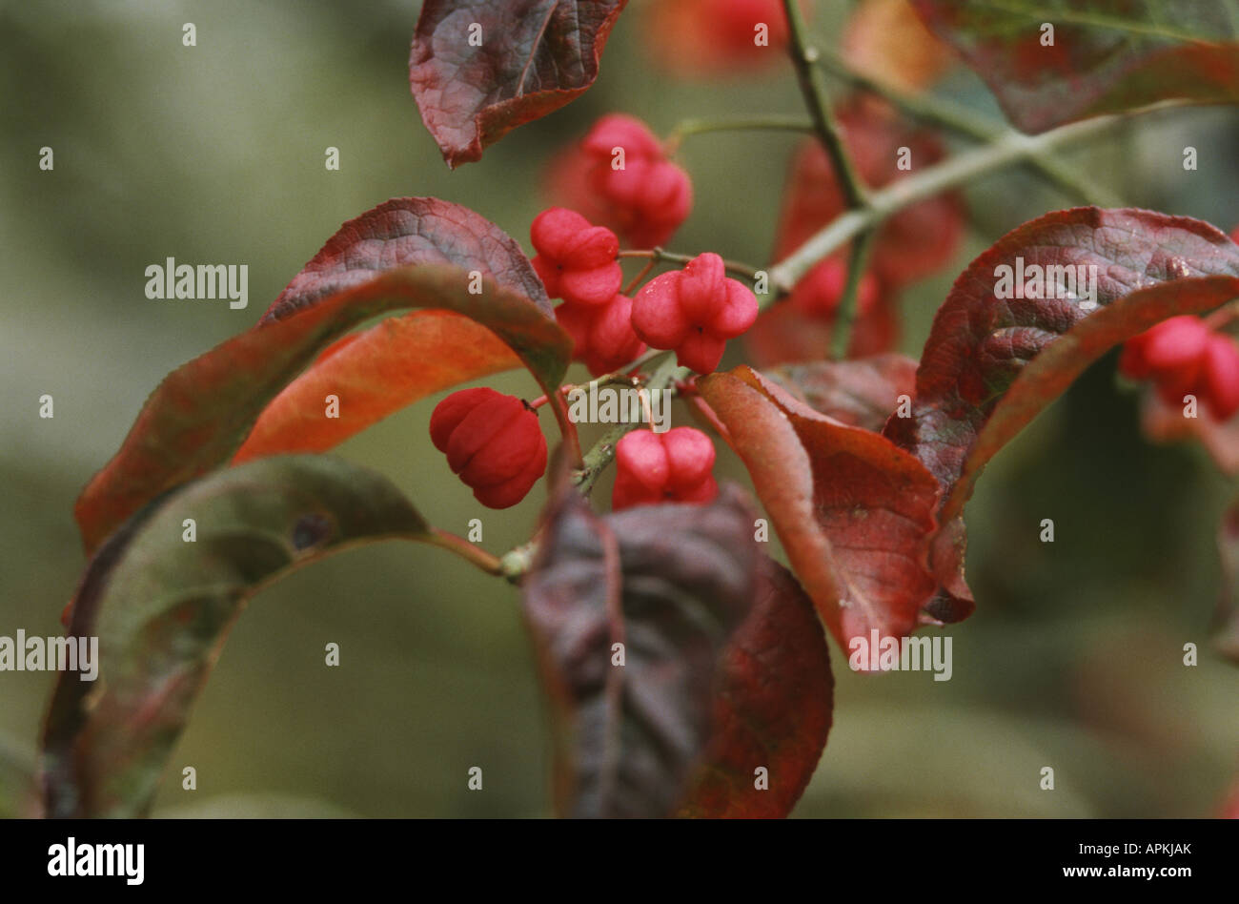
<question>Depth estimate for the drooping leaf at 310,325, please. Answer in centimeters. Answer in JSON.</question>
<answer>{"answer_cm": 13.9}</answer>
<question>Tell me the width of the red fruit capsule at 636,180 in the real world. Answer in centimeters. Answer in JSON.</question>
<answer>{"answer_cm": 1.1}</answer>
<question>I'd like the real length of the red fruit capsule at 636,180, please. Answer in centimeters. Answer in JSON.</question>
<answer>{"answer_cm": 1.8}</answer>
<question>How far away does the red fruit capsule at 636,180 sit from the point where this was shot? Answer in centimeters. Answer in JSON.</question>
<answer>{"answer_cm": 19.3}</answer>
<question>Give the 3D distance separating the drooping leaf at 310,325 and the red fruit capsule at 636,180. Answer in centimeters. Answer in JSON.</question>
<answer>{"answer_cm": 6.6}</answer>
